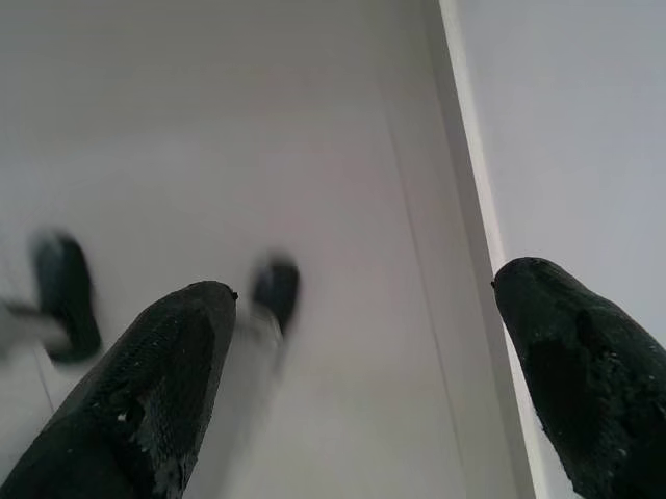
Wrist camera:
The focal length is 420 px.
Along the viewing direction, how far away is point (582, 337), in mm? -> 69 mm.
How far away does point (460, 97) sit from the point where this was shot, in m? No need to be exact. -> 0.53 m.
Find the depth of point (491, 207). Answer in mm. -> 550 mm.
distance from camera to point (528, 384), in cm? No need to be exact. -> 8 cm.
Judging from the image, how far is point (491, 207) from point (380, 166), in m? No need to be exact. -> 0.19 m.
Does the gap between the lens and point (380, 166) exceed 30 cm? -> Yes.
